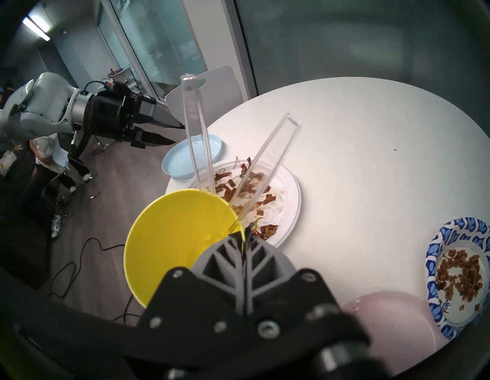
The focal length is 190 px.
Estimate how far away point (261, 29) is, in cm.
93.0
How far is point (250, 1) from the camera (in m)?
0.84
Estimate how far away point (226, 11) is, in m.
0.92
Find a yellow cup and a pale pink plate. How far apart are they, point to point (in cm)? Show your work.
Yellow cup: pixel (186, 220), depth ≈ 16.0 cm
Pale pink plate: pixel (402, 329), depth ≈ 16.7 cm
Offset across the image ≈ 28.4 cm
Depth offset = 16.7 - 16.0 = 0.7 cm
Distance = sqrt(offset across the image^2 + depth offset^2) = sqrt(28.4^2 + 0.7^2) = 28.4 cm
